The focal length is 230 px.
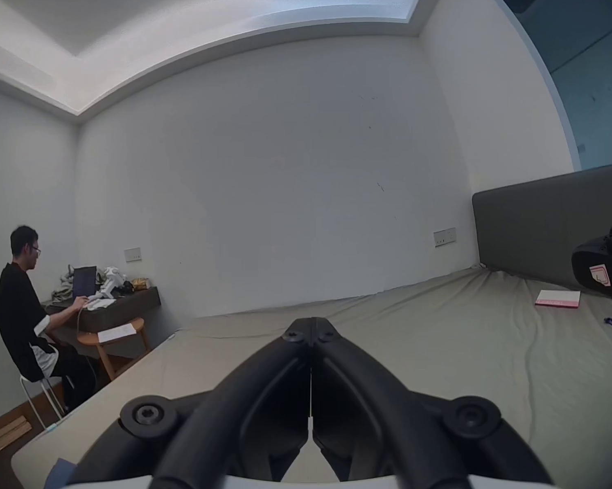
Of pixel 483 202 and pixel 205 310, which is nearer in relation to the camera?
pixel 483 202

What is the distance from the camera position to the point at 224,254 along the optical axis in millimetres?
1413

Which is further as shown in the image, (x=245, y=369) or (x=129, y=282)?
(x=129, y=282)

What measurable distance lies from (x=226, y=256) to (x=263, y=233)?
0.283 meters

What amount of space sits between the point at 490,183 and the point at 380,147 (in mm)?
758

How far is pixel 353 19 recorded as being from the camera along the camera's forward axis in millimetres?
1093

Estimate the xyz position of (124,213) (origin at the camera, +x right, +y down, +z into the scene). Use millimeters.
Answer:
(-1384, -198, 1410)

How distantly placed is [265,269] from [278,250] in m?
0.144

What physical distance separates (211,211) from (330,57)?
53.59 inches

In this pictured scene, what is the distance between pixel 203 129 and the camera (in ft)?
4.409

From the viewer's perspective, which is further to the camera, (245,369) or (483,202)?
(483,202)

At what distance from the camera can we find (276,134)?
1336 mm

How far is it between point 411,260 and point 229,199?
1.207 meters

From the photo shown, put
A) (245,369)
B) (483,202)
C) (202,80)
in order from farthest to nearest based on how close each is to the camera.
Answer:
(202,80)
(483,202)
(245,369)

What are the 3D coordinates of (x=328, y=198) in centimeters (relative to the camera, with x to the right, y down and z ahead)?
(13.2, -27.4, 136.3)

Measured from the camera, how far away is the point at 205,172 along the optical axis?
1370 mm

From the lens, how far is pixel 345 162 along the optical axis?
52.79 inches

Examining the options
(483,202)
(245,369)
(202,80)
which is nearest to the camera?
(245,369)

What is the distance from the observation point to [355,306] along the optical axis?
1260 millimetres

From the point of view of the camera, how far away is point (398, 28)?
1.145 metres

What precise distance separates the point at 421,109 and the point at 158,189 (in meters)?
1.927

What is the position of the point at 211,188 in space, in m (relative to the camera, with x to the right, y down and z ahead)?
(-0.611, -0.350, 1.378)

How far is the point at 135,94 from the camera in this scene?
131.4 centimetres
